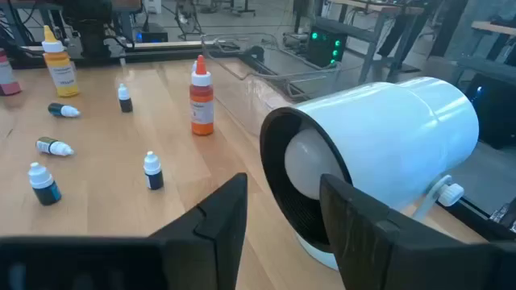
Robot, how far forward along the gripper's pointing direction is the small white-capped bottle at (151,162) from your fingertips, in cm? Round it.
16 cm
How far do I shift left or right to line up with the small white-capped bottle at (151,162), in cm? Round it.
left by 13 cm
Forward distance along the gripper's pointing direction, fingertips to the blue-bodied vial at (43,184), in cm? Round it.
13 cm
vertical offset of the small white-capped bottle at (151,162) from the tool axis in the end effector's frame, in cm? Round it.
down by 6 cm
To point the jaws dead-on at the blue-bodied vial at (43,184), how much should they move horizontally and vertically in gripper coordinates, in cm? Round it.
left by 22 cm, down by 7 cm
